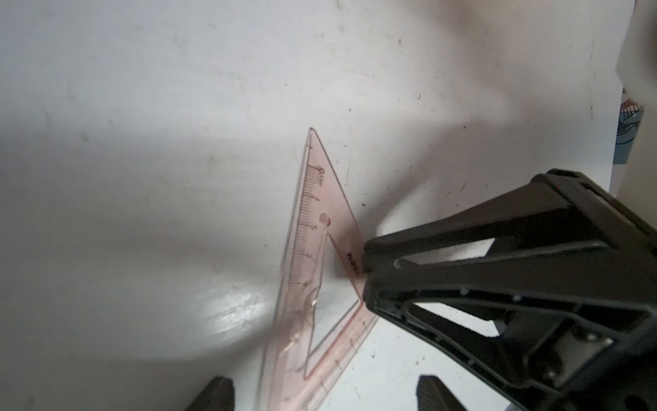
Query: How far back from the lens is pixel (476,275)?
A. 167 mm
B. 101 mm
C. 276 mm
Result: B
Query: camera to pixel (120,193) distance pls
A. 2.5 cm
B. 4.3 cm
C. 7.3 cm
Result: C
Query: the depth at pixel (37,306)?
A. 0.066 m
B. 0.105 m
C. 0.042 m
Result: A
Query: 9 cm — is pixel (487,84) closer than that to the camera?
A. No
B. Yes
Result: A
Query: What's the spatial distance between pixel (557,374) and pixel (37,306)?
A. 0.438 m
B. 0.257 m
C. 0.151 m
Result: C
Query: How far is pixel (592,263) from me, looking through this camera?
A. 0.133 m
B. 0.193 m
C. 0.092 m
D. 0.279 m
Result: C
